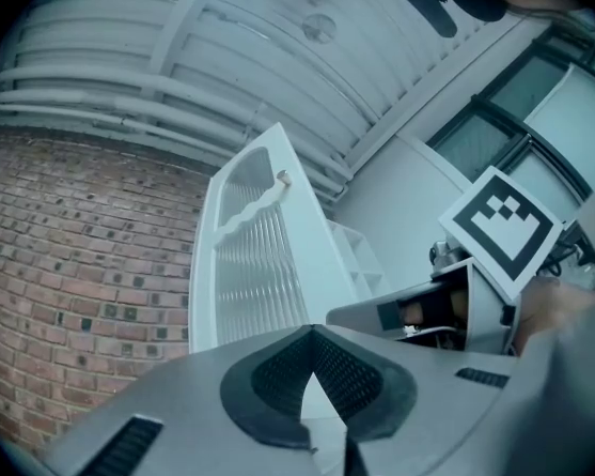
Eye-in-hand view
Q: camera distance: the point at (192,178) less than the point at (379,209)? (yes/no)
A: Yes.
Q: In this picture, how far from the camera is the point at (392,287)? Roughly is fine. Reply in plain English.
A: Approximately 112cm.
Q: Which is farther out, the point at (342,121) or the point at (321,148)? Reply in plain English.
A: The point at (321,148) lies farther out.
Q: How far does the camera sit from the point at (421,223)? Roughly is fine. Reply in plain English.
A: Maybe 103cm.
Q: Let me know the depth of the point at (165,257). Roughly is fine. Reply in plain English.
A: 55cm or so.
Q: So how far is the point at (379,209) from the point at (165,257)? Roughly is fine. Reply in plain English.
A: My estimate is 154cm.
